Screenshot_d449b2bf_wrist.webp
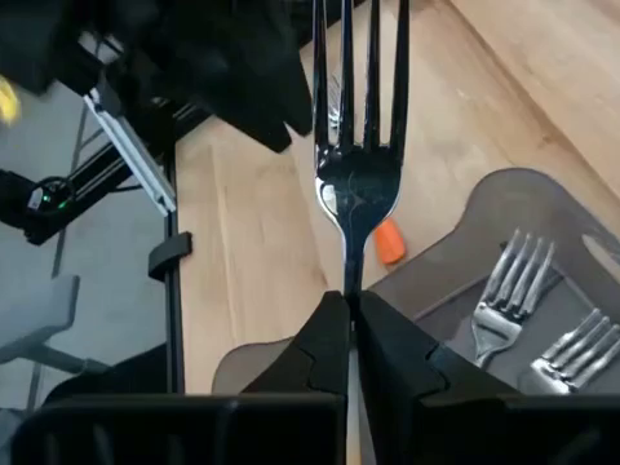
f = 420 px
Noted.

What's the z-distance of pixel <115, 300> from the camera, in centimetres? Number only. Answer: 181.8
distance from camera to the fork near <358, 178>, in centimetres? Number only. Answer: 10.7
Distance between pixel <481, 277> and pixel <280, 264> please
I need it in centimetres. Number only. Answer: 16.1
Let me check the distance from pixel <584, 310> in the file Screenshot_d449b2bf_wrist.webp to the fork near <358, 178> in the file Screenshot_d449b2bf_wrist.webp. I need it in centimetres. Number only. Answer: 17.9
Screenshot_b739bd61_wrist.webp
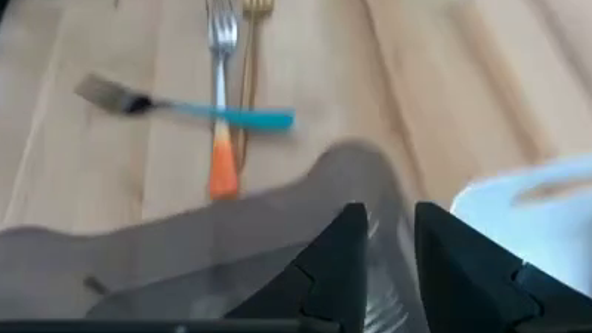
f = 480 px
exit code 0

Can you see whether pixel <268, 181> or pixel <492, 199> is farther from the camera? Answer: pixel <268, 181>
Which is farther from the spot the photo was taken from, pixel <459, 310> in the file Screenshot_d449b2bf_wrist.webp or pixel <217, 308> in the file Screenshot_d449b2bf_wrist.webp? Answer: pixel <217, 308> in the file Screenshot_d449b2bf_wrist.webp
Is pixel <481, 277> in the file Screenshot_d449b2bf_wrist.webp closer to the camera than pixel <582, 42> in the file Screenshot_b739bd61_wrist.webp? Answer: yes
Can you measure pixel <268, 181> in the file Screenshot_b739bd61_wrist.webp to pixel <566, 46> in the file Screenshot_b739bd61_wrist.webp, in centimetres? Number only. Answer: 25.9
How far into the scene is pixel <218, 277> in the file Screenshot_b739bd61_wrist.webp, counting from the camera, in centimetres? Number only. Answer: 29.8
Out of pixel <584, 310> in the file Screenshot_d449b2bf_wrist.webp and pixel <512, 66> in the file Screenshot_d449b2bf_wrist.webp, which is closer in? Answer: pixel <584, 310> in the file Screenshot_d449b2bf_wrist.webp
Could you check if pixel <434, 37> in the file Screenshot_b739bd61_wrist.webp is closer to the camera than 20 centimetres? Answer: no
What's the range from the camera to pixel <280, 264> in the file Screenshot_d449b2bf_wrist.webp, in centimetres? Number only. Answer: 34.9
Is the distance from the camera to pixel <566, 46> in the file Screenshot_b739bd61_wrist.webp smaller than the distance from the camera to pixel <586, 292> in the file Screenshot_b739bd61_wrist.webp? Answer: no
